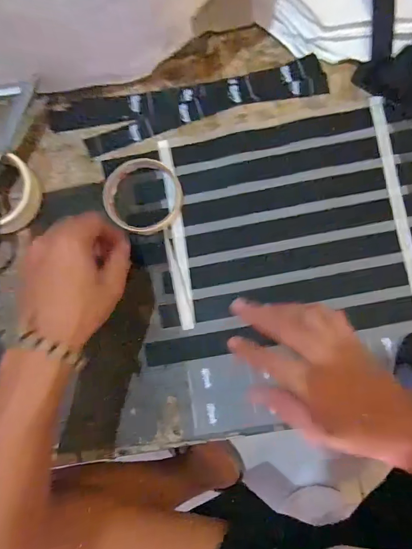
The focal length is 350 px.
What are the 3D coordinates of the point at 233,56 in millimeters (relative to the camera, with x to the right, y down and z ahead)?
(35, -253, 437)

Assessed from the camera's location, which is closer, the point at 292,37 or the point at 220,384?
the point at 220,384

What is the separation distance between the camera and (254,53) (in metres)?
0.43

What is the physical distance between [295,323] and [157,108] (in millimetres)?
309

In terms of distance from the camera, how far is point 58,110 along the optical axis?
0.45 meters

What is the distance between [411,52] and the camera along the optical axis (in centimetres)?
39.5

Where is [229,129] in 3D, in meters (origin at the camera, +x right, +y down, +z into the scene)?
(0.028, -0.164, 0.418)

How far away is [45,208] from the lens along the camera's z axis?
1.449 ft

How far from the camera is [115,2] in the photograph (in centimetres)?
40.5

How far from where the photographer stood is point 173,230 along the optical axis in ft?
1.32

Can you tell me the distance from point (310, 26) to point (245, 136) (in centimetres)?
13.9

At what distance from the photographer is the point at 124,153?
17.02 inches

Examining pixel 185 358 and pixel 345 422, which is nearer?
pixel 345 422

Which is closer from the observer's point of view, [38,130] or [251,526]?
[251,526]

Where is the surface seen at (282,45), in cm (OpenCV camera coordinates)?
(9.0, -26.2, 42.7)

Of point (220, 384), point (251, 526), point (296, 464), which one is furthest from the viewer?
point (296, 464)

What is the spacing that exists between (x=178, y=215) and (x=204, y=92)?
152 millimetres

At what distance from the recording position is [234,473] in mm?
633

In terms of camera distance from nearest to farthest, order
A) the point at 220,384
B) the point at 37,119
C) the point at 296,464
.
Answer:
the point at 220,384, the point at 37,119, the point at 296,464

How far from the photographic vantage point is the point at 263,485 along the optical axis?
675 mm

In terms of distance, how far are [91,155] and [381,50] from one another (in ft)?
1.13

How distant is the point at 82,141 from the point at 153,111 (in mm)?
91

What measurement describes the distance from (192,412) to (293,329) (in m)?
0.15
